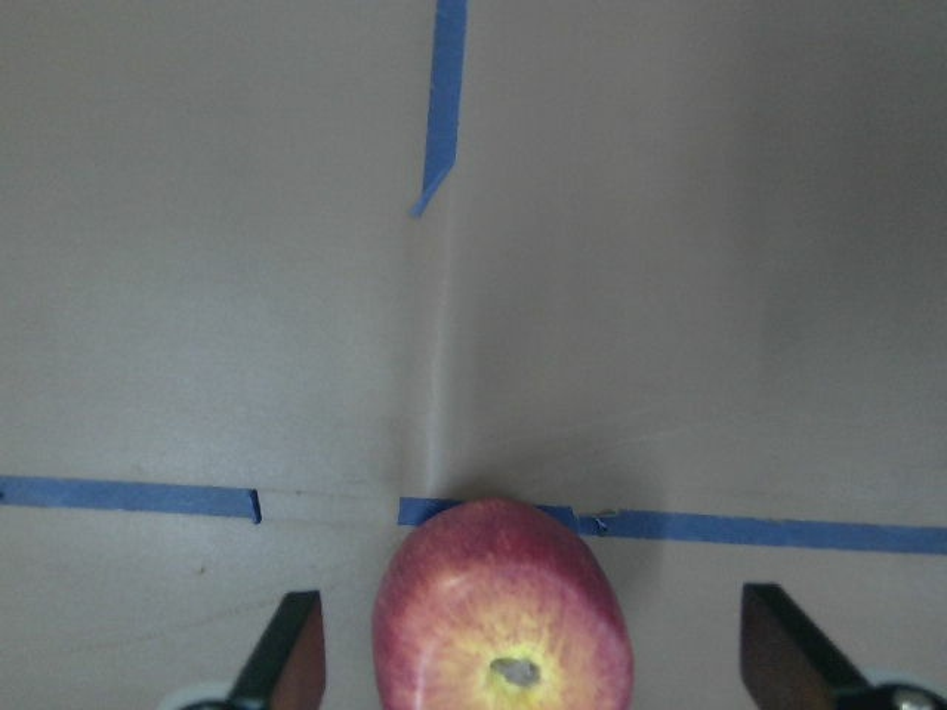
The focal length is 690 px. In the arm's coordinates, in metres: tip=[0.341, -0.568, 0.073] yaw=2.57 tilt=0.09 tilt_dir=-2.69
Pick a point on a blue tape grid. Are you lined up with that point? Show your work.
Blue tape grid: pixel (623, 524)
Where the gripper would land: (516, 564)
Gap right in the picture: about 0.042 m
Gap up in the picture: about -0.005 m, after correcting for the viewing angle (in raw pixels, the point is above the landing spot)
Picture right, in the arm's axes = (cos(yaw), sin(yaw)) = (cos(2.57), sin(2.57)) = (-0.841, 0.541)
Picture up, in the arm's axes = (-sin(yaw), cos(yaw)) = (-0.541, -0.841)
Move = gap right * picture right + gap up * picture up = 0.042 * (-0.841, 0.541) + (-0.005) * (-0.541, -0.841) = (-0.033, 0.027) m
New position = tip + move = (0.341, -0.568) + (-0.033, 0.027) = (0.308, -0.541) m
Distance to move = sqrt((-0.033)^2 + 0.027^2) = 0.043 m
Lined up (within 0.02 m)? 0.043 >= 0.02, so no
